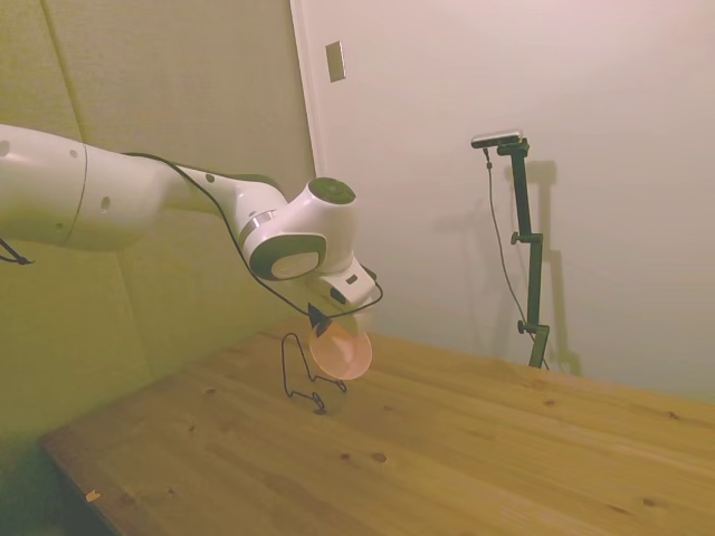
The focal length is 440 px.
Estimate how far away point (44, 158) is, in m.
0.396
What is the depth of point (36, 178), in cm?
39.0
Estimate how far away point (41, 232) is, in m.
0.414
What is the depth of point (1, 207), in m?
0.380
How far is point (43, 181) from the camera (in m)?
0.393
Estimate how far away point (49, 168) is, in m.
0.397
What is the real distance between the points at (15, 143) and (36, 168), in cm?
2.6
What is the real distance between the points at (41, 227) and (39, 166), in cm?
5.6
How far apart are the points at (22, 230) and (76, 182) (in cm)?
6.5
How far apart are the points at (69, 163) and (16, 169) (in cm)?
4.2
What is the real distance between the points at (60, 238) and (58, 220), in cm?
2.4
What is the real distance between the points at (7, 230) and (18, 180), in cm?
5.0
